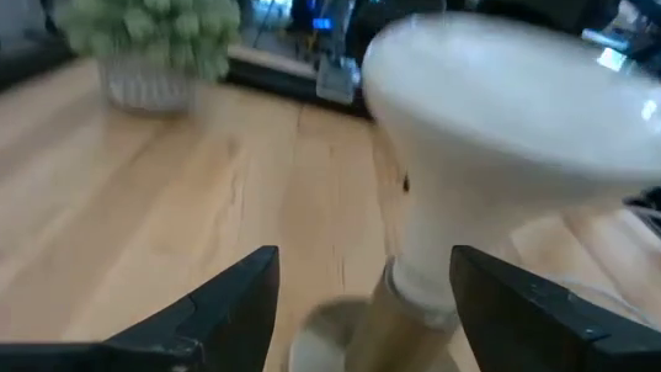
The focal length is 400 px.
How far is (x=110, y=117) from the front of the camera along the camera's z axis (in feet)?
1.294

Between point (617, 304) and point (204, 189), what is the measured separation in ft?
1.208

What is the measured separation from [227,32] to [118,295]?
28.0 centimetres

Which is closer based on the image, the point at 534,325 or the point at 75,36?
the point at 534,325

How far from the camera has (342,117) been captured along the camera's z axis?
56.1 cm

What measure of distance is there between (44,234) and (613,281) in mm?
467

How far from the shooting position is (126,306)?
21.9 cm

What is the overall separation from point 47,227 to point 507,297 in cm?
27.9

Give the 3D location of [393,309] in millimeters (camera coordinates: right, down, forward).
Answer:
(27, 54, 173)

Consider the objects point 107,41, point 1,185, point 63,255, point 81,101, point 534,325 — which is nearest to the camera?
point 534,325

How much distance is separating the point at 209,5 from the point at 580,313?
40.5cm

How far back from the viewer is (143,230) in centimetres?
27.3

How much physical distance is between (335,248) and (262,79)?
32.1 centimetres

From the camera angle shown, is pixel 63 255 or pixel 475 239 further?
pixel 63 255

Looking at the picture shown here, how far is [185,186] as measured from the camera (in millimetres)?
329

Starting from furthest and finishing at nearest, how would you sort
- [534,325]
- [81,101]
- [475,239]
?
1. [81,101]
2. [475,239]
3. [534,325]

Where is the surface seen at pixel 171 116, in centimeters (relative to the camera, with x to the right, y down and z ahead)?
(-17.1, -7.5, 42.9)

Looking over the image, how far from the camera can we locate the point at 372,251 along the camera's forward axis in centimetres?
32.0

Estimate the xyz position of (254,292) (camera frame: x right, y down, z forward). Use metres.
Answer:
(-0.016, 0.022, 0.083)

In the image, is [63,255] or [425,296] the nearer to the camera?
[425,296]

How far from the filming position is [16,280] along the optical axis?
0.703 ft

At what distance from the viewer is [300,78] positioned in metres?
0.588

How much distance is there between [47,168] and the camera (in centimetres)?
30.3
